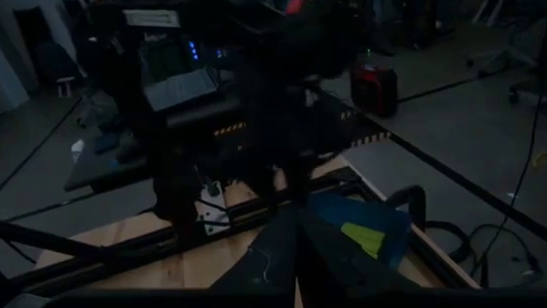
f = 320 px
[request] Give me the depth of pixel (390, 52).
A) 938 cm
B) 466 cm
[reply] B) 466 cm
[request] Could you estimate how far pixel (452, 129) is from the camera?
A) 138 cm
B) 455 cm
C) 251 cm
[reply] C) 251 cm
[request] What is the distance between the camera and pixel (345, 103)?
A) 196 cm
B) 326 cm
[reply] B) 326 cm
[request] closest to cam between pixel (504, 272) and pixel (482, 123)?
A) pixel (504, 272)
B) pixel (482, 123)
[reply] A) pixel (504, 272)
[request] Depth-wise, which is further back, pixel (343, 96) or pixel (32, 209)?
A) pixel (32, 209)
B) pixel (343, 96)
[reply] B) pixel (343, 96)
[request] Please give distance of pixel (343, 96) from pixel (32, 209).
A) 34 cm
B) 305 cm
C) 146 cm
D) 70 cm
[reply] B) 305 cm
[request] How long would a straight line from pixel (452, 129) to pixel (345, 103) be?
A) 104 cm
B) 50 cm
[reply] A) 104 cm
